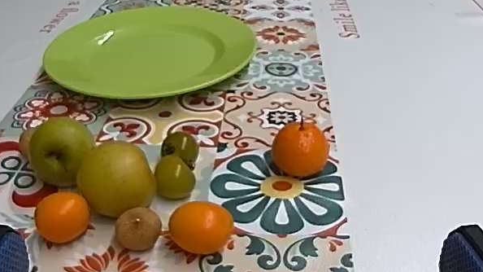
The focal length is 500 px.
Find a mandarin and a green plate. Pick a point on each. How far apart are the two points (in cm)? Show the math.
Mandarin: at (298, 150), depth ≈ 33.5 cm
Green plate: at (150, 52), depth ≈ 52.8 cm
Difference in the image plane ≈ 15.2 cm
Depth difference = 52.8 − 33.5 = 19.3 cm
Straight-line distance = √(difference in the image plane² + depth difference²) = √(15.2² + 19.3²) = 24.6 cm
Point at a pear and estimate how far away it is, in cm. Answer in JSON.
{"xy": [115, 180], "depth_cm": 29.0}
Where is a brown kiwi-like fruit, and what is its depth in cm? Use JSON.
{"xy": [140, 229], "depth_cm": 27.5}
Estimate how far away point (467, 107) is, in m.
0.431
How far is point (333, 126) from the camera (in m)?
0.408
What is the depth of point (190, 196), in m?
0.332
